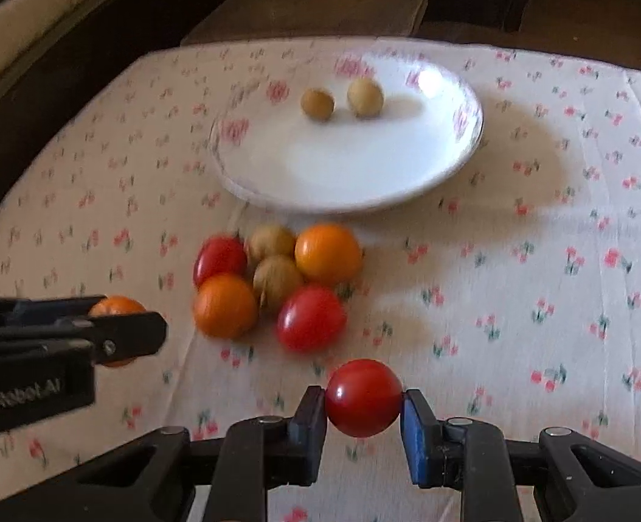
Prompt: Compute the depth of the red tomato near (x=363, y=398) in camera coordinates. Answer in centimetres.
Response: Approximately 13.2 centimetres

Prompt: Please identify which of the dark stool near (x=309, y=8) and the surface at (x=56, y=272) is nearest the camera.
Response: The surface at (x=56, y=272)

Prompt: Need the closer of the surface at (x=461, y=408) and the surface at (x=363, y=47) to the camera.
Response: The surface at (x=461, y=408)

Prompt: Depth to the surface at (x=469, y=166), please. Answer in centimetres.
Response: Approximately 29.3 centimetres

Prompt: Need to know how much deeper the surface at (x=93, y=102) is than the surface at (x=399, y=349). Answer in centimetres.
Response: Approximately 21.8 centimetres

